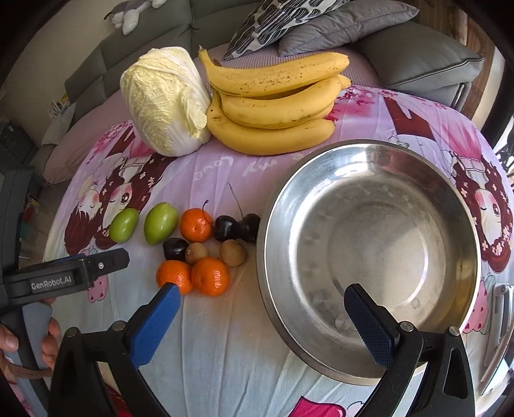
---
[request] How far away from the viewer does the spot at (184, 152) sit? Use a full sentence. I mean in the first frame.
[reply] The spot at (184, 152) has a depth from the camera of 26.5 cm.
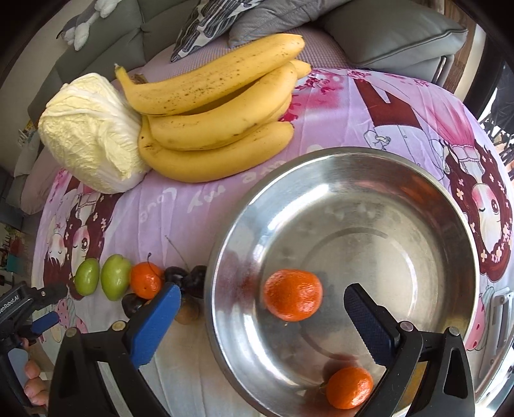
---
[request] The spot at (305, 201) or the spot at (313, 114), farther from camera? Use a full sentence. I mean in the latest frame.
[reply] From the camera's viewpoint, the farther of the spot at (305, 201) and the spot at (313, 114) is the spot at (313, 114).
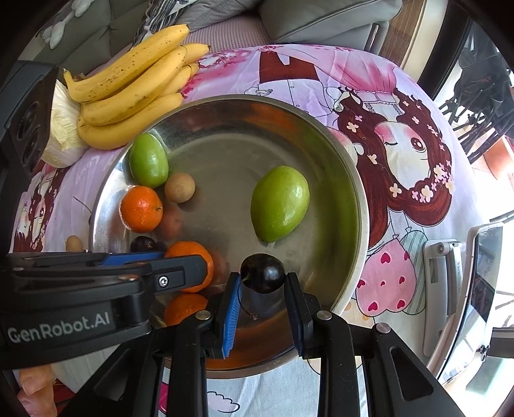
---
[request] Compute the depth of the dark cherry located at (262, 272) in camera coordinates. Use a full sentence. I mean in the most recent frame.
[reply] The dark cherry located at (262, 272) has a depth from the camera of 11.2 cm.
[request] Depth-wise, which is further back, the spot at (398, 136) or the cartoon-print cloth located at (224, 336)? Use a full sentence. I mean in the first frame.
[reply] Out of the spot at (398, 136) and the cartoon-print cloth located at (224, 336), the one further from the camera is the spot at (398, 136).
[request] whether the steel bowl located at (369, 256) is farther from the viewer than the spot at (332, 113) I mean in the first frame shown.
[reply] No
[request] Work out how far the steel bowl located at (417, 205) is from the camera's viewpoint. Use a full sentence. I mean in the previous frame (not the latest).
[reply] Along the camera's viewing axis, the steel bowl located at (417, 205) is 13.8 cm out.
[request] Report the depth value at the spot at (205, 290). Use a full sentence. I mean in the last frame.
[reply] The range from the camera to the spot at (205, 290) is 14.5 cm.
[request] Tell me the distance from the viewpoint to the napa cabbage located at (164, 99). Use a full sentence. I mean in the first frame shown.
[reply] The camera's distance to the napa cabbage located at (164, 99) comes out to 16.4 cm.
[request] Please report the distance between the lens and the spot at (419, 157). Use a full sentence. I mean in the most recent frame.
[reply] The spot at (419, 157) appears at a camera distance of 15.4 cm.
